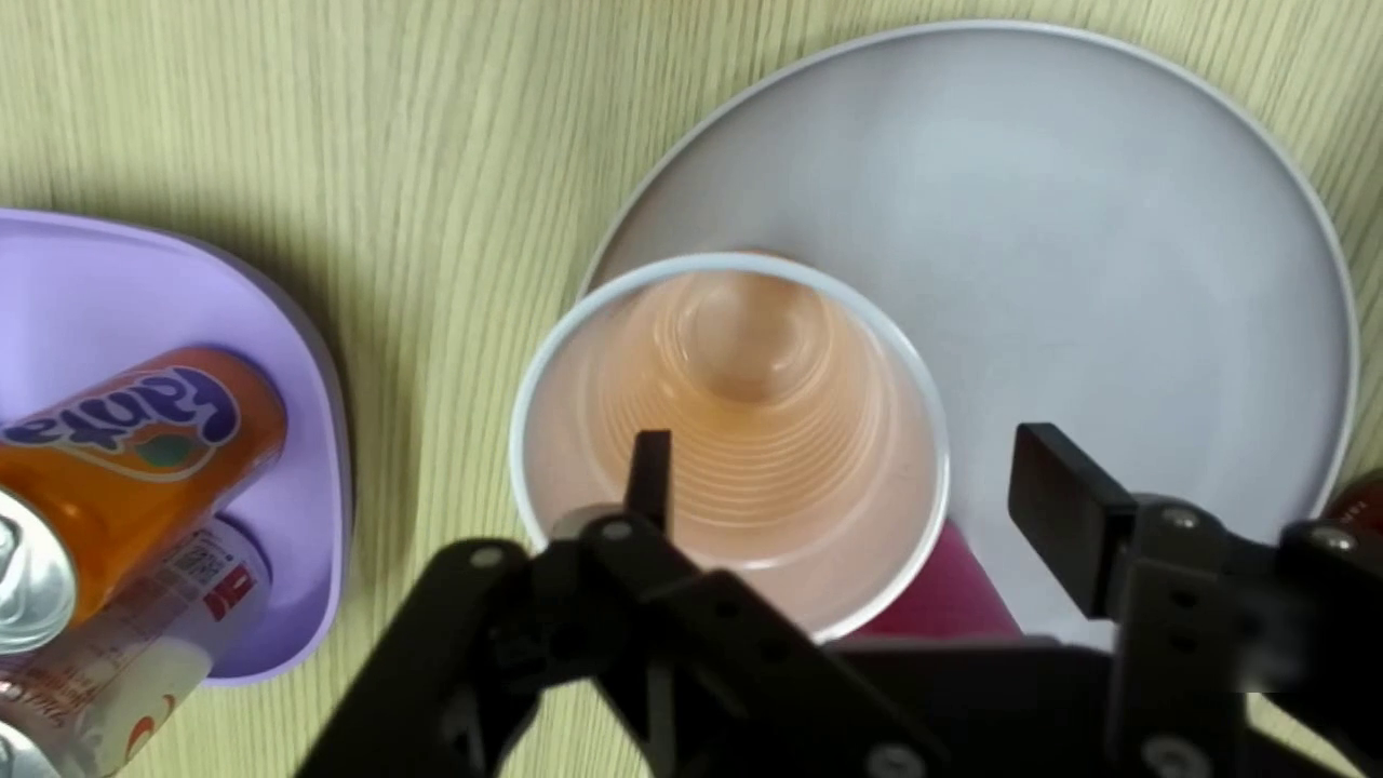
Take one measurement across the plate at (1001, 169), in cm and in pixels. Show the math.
Real size ≈ 24.4 cm
Opposite edges: (764, 81), (1315, 514)
Apparent size = √((1315 - 764)² + (514 - 81)²) = 701 px
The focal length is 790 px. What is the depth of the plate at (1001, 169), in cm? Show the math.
Distance = focal length · real size / apparent size = 790 · 24.4 / 701 = 27.5 cm
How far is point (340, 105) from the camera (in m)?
0.268
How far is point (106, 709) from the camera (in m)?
0.250
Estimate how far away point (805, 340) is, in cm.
26.3
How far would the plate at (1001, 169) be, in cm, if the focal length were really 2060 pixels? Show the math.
Distance = focal length · real size / apparent size = 2060 · 24.4 / 701 = 71.7 cm
